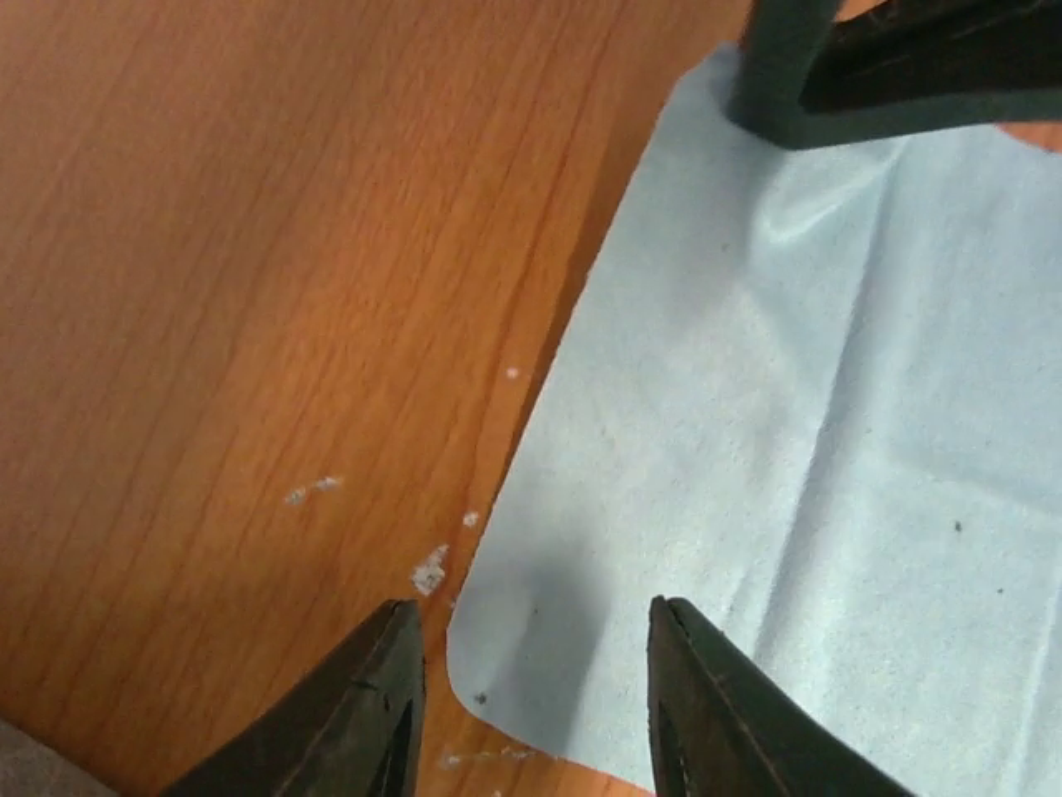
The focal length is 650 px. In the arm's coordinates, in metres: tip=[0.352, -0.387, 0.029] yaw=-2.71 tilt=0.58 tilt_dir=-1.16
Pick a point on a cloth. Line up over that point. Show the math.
Cloth: pixel (794, 430)
Spot straight below the gripper: (533, 616)
Gap right in the picture ≈ 0.048 m
Gap up in the picture ≈ 0.032 m
Picture right, in the arm's axes = (cos(yaw), sin(yaw)) = (cos(-2.71), sin(-2.71)) = (-0.908, -0.418)
Picture up, in the arm's axes = (-sin(yaw), cos(yaw)) = (0.418, -0.908)
Move = gap right * picture right + gap up * picture up = 0.048 * (-0.908, -0.418) + 0.032 * (0.418, -0.908) = (-0.030, -0.049) m
Target = tip + move = (0.352, -0.387) + (-0.030, -0.049) = (0.322, -0.436) m
Distance to move = sqrt((-0.030)^2 + (-0.049)^2) = 0.057 m
Already lined up (within 0.02 m)? 0.057 >= 0.02, so no
